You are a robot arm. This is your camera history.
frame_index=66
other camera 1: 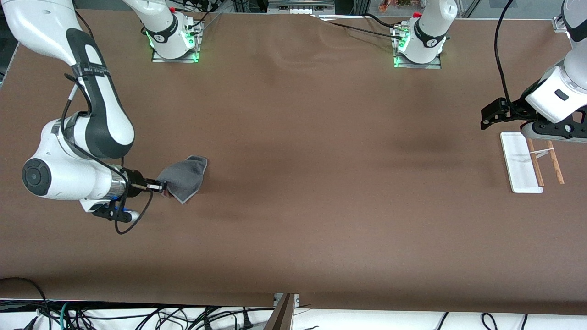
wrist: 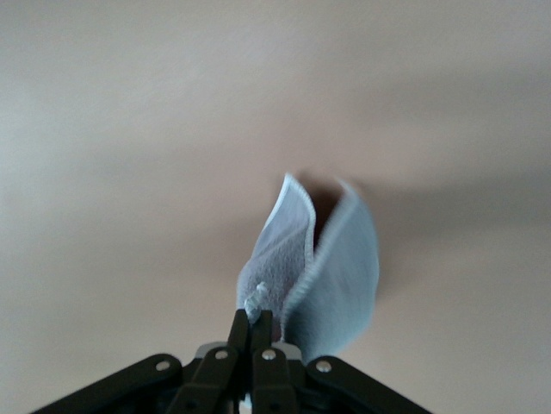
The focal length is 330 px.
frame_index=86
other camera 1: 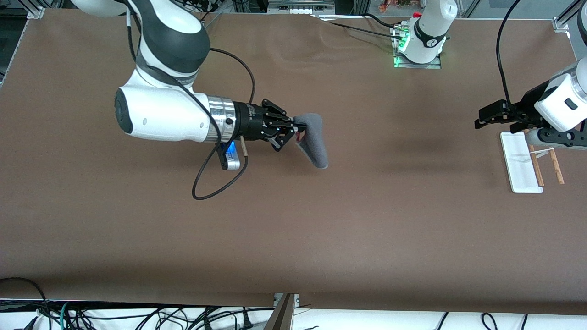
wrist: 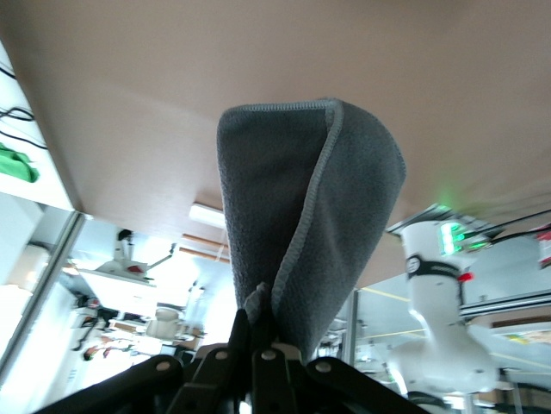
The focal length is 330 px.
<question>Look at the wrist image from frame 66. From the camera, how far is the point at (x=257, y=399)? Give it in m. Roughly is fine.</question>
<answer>0.09</answer>
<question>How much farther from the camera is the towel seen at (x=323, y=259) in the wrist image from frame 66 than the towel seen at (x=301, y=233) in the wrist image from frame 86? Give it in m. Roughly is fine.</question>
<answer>0.09</answer>
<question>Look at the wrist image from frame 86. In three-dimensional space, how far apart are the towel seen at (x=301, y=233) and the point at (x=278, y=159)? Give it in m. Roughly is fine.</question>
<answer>0.05</answer>
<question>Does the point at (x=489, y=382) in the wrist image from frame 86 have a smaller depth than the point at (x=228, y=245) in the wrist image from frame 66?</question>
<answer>nope</answer>
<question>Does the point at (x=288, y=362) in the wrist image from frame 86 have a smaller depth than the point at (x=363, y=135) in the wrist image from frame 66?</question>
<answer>yep</answer>
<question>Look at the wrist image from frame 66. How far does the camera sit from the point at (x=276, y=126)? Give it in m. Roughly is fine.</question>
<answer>0.29</answer>
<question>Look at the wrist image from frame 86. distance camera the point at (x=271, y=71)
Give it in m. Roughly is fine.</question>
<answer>0.54</answer>
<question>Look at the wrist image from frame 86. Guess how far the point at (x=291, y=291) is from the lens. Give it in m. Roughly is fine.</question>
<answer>0.16</answer>
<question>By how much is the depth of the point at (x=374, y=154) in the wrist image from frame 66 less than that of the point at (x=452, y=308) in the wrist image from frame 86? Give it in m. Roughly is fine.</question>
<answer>0.50</answer>
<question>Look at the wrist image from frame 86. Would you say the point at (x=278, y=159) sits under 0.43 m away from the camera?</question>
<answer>yep</answer>
